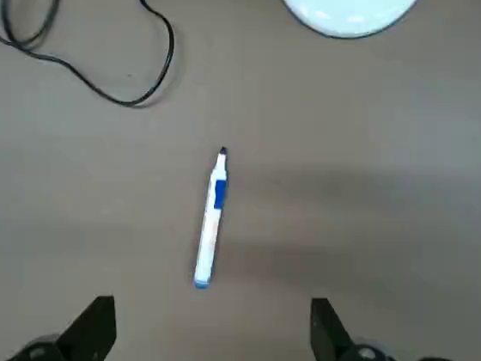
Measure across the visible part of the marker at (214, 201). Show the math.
Physical span ≈ 13.8 cm
Endpoints: (201, 288), (223, 147)
Apparent span = √((223 - 201)² + (288 - 147)²) = 143 px
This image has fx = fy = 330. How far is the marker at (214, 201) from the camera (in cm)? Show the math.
Depth = focal length × physical span / apparent span = 330 × 13.8 / 143 = 31.8 cm
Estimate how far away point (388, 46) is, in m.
0.31
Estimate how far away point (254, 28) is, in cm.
30.4
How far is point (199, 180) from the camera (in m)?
0.32
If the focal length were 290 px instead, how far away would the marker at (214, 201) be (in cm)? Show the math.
Depth = focal length × physical span / apparent span = 290 × 13.8 / 143 = 28.0 cm
